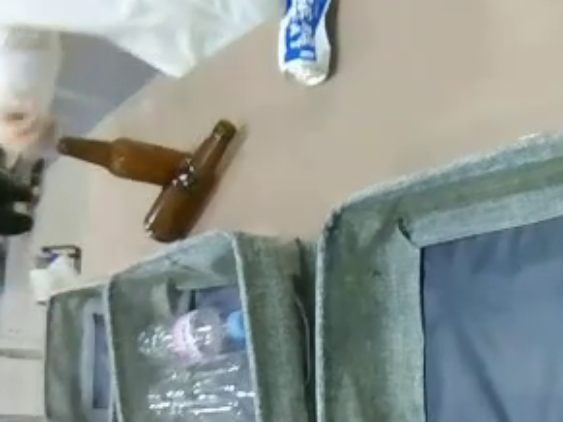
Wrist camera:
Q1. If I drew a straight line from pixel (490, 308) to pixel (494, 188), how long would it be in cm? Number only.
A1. 9.4

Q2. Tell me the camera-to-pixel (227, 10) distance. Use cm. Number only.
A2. 99.7

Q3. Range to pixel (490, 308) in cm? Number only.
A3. 51.9

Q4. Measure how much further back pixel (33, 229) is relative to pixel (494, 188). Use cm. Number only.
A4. 458.8

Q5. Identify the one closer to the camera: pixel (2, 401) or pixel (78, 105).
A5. pixel (2, 401)

